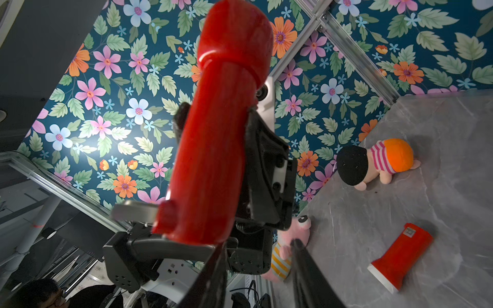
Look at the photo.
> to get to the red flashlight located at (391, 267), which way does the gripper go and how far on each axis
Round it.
Seen from the gripper's frame, the fingertips reach the red flashlight located at (391, 267) by moving 23 centimetres to the right, 21 centimetres down and 12 centimetres forward.
